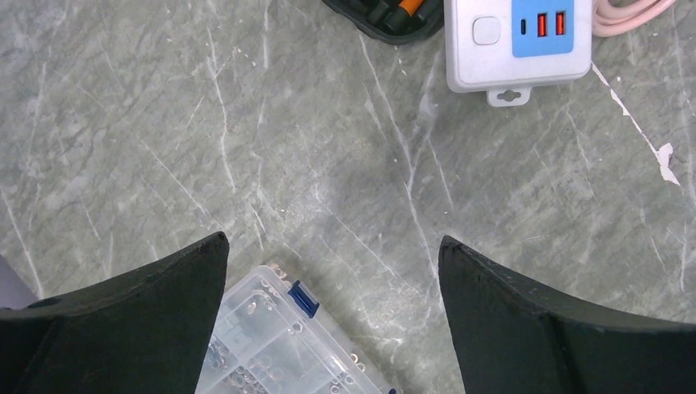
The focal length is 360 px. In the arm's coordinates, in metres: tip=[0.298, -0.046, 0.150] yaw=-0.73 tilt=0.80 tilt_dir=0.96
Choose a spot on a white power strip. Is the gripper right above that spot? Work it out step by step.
White power strip: at (518, 40)
Going straight down, the gripper lands at: (360, 204)
Offset right in the picture ≈ 0.096 m
Offset up in the picture ≈ 0.104 m
Picture right, in the arm's axes = (cos(yaw), sin(yaw)) = (cos(-0.73), sin(-0.73)) = (0.745, -0.667)
Picture up, in the arm's axes = (-sin(yaw), cos(yaw)) = (0.667, 0.745)
Move = offset right × picture right + offset up × picture up = 0.096 × (0.745, -0.667) + 0.104 × (0.667, 0.745) = (0.141, 0.013) m
Goal = tip + move = (0.298, -0.046) + (0.141, 0.013) = (0.439, -0.033) m
Length of the move = √(0.141² + 0.013²) = 0.142 m
Lined up (within 0.02 m)? 0.142 ≥ 0.02, so no
